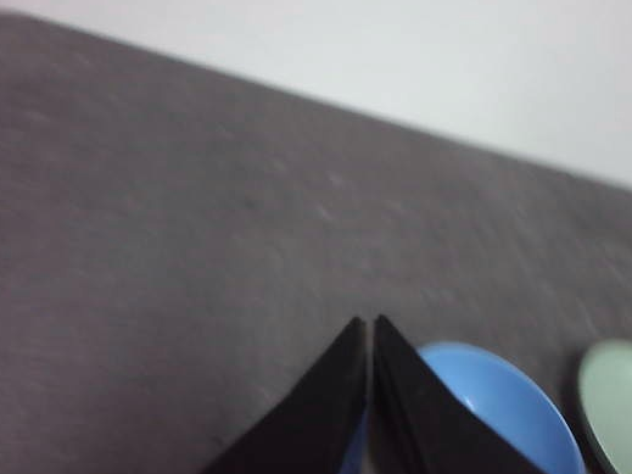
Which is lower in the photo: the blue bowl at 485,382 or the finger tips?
the blue bowl at 485,382
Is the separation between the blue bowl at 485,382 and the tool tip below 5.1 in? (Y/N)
N
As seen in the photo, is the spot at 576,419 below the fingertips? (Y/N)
Y
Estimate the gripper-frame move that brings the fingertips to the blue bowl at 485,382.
3.3 in to the right, 7.9 in down, 9.2 in forward
